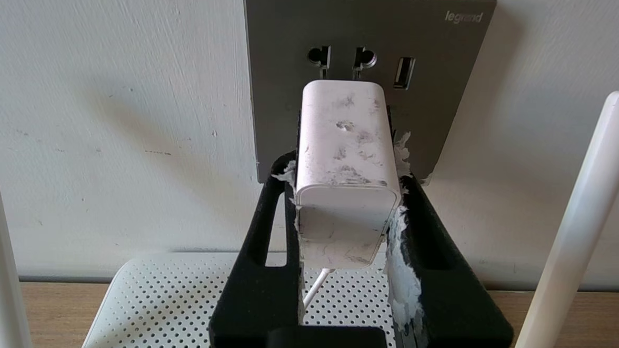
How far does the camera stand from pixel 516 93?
14.9cm

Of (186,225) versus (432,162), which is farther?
(186,225)

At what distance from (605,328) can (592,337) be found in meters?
0.01

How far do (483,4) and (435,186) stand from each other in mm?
93

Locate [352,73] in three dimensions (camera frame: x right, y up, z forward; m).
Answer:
(0.017, 0.039, 0.135)

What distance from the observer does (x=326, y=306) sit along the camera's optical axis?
20.4 cm

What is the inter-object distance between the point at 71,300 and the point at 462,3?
281mm

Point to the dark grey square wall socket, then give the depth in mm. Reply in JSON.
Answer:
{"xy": [435, 90], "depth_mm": 140}

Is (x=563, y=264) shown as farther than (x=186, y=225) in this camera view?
No

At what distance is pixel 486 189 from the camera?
18.4 cm

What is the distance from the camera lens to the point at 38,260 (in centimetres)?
23.0

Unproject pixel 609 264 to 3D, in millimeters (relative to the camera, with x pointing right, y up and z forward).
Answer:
(208, -63, 234)

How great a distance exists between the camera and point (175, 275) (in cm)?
20.6

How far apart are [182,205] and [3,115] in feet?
0.30

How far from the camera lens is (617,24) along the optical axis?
0.13 metres

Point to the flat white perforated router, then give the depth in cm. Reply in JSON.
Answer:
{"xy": [157, 295], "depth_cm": 19.6}

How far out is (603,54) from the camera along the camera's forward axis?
13.8 centimetres

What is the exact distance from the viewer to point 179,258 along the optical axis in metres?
0.21

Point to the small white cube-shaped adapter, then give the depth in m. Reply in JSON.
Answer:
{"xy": [347, 170], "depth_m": 0.098}

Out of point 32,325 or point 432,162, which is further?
point 32,325
